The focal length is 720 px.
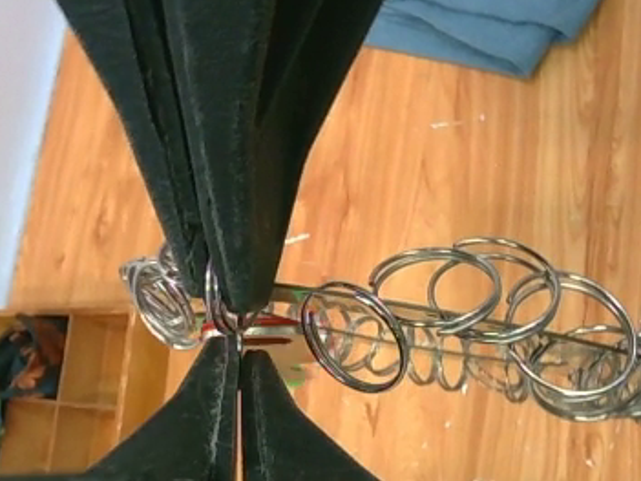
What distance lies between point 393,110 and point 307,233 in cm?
11.6

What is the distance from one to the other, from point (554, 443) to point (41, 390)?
1.458ft

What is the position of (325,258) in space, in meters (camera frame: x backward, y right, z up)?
(-0.563, 0.003, -0.015)

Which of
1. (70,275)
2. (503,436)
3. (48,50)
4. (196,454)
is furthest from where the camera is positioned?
(48,50)

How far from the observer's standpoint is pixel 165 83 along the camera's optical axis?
96mm

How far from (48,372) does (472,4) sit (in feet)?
1.542

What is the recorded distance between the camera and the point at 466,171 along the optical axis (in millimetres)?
516

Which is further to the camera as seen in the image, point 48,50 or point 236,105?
point 48,50

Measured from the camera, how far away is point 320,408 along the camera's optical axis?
20.90 inches

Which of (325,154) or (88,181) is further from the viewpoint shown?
(88,181)

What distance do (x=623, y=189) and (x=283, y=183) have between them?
0.383 m

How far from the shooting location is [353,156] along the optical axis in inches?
22.59

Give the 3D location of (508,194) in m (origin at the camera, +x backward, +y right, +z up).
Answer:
(-0.494, 0.124, 0.030)

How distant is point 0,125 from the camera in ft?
2.731

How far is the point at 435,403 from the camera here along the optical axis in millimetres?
483

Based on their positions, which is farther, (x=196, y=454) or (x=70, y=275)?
(x=70, y=275)

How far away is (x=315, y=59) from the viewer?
124mm

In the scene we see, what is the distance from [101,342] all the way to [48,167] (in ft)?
0.870

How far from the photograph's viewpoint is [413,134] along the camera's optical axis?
548mm

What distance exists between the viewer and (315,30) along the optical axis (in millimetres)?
123

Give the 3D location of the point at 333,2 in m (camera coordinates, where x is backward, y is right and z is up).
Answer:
(-0.122, 0.002, 0.040)

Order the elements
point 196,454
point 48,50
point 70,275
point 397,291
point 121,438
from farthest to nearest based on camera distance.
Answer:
point 48,50 > point 70,275 > point 121,438 > point 397,291 > point 196,454

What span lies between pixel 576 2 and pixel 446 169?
133 mm
